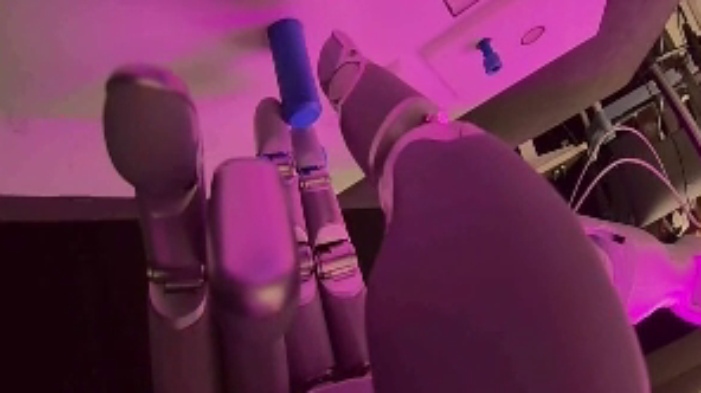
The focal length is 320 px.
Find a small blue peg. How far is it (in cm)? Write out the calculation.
Position in the image: (294, 69)
Edge pixels: (283, 19), (305, 128)
Span in pixels = √((305 - 283)² + (128 - 19)²) = 111 px
Physical span ≈ 4.2 cm
Distance = focal length × physical span / span in pixels = 320 × 4.2 / 111 = 12.1 cm
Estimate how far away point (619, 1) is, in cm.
24.8
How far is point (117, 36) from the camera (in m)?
0.096
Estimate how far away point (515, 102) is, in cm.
41.0
